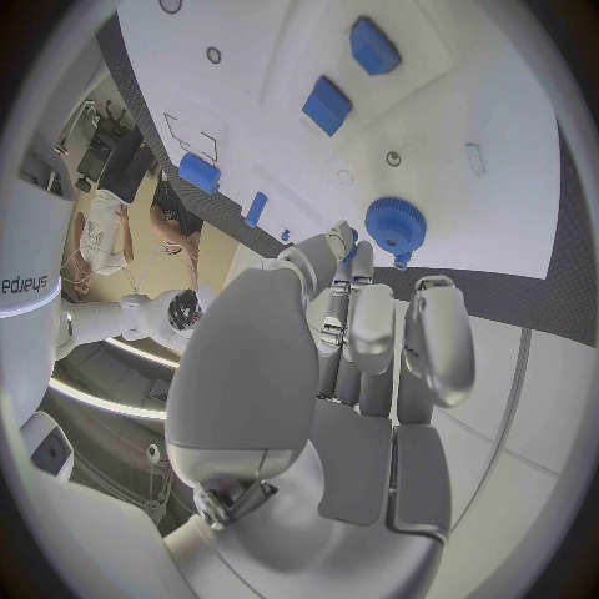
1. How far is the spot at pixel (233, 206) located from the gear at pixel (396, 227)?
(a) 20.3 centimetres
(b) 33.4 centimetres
(b)
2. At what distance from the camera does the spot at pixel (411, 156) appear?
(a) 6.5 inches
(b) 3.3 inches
(b)
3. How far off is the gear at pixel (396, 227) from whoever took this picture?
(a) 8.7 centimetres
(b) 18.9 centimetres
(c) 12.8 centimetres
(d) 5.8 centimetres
(c)
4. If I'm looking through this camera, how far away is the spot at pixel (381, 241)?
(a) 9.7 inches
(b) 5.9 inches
(b)
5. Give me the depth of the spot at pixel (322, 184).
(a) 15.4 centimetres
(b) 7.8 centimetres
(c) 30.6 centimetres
(a)
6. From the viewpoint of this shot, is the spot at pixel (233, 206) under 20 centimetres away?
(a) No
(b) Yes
(a)
